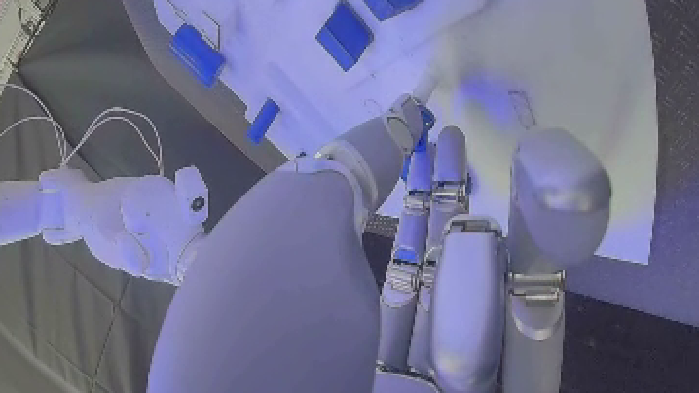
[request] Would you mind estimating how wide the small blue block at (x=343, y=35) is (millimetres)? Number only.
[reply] 21
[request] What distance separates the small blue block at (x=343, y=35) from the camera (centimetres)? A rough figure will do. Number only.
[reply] 11
